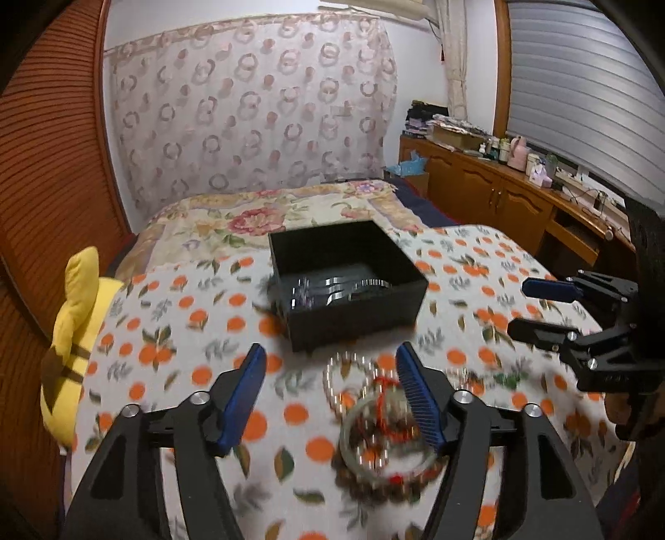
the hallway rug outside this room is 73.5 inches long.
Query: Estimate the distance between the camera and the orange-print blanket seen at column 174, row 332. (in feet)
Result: 0.8
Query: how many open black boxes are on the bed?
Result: just one
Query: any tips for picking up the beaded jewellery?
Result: grip it gently and lift slowly so it doesn't snag
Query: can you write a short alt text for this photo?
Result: a robot gripper reaches toward a pile of bracelets on a patterned bed in a bedroom.
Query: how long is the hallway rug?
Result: the hallway rug is 73.5 inches long.
